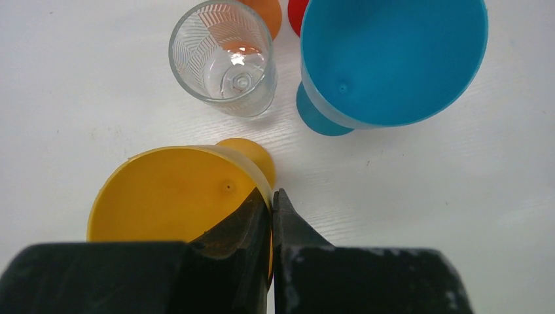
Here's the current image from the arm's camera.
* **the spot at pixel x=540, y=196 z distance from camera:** 29 cm.
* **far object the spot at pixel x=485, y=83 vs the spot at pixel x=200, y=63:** The spot at pixel x=485, y=83.
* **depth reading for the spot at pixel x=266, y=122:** 29 cm.
